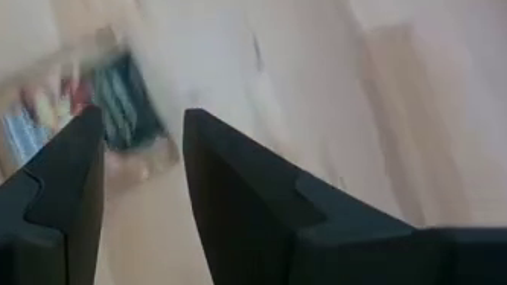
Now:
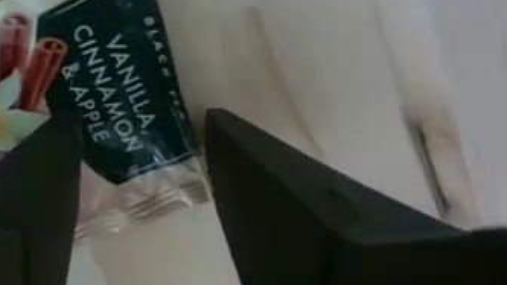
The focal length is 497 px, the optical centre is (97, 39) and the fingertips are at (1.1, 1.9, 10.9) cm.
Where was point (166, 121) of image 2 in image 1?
[143, 125]
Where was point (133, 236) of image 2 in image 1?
[127, 204]
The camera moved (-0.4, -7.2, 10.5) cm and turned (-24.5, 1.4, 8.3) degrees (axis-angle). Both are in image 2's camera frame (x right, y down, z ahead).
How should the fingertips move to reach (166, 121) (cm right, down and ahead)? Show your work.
Match in image 1: (143, 125)
Lens distortion: small
With the camera's turn undone = (143, 125) rotated by (24.5, -1.4, -8.3) degrees = (128, -97)
Parallax in y = -97 - 121 = -218 px
Pixels from centre = -97 - 39 = -136 px
Depth = (focal length * move down - pixels from centre * move ahead) / parallax = (497 * (-7.2) - (-136) * 10.5) / (-218) = (-3578.4 - (-1428)) / (-218) = -2150.4 / (-218) = 9.9 cm
Right of the camera = (x - centre x) * depth / focal length = (166 - 97) * 9.9 / 497 = 1.4 cm
Down from the camera = (y - centre y) * depth / focal length = (121 - 39) * 9.9 / 497 = 1.6 cm
From the fingertips = (right, down, depth) - fingertips = (1.4, 1.6, 9.9) - (1.1, 1.9, 10.9) = (0.3, -0.3, -1.0) cm
Would the fingertips close on that exact spot? yes
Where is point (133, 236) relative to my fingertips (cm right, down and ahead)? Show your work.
Match in image 1: (127, 204)
Lens distortion: small
With the camera's turn undone = (127, 204) rotated by (24.5, -1.4, -8.3) degrees = (121, -19)
Parallax in y = -19 - 236 = -255 px
Pixels from centre = -19 - 39 = -58 px
Depth = (focal length * move down - pixels from centre * move ahead) / parallax = (497 * (-7.2) - (-58) * 10.5) / (-255) = (-3578.4 - (-609)) / (-255) = -2969.4 / (-255) = 11.6 cm
Right of the camera = (x - centre x) * depth / focal length = (133 - 97) * 11.6 / 497 = 0.8 cm
Down from the camera = (y - centre y) * depth / focal length = (236 - 39) * 11.6 / 497 = 4.6 cm
From the fingertips = (right, down, depth) - fingertips = (0.8, 4.6, 11.6) - (1.1, 1.9, 10.9) = (-0.3, 2.7, 0.7) cm
Would the fingertips close on that exact spot? no
